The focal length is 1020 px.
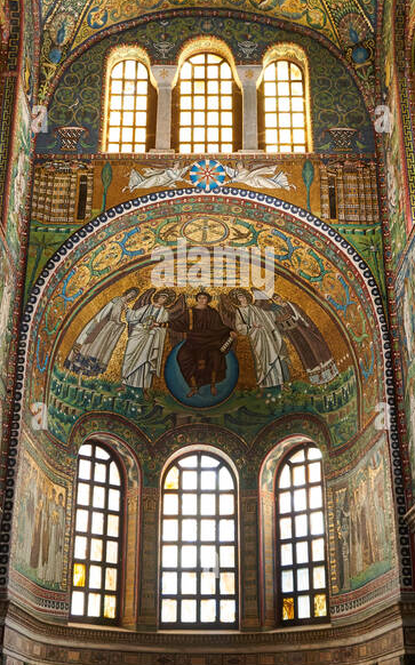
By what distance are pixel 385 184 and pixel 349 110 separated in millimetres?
1650

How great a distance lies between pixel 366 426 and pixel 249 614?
16.2 feet

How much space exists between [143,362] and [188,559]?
3981mm

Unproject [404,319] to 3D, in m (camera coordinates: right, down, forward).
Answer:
(3.05, -0.21, 15.77)

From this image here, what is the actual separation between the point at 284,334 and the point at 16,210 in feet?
19.7

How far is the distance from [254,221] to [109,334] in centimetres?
393

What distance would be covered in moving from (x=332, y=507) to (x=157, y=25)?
926 centimetres

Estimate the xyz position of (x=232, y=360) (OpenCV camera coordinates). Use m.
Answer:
(0.51, 0.57, 20.74)

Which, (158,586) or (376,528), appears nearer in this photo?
(376,528)

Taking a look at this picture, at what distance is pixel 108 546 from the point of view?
19740 millimetres

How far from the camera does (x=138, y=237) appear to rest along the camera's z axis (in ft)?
57.1

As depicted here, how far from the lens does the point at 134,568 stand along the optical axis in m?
19.7

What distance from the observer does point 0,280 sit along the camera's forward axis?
1510 centimetres

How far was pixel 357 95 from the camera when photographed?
17.7 meters

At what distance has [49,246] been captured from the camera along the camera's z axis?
1651 centimetres

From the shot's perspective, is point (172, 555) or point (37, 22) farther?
point (172, 555)

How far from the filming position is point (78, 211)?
55.1 ft

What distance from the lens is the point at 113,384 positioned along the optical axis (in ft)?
66.2

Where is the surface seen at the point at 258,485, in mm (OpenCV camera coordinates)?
(1028, 3044, 20340)

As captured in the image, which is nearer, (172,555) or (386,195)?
(386,195)

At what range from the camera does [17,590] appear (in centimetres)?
1544
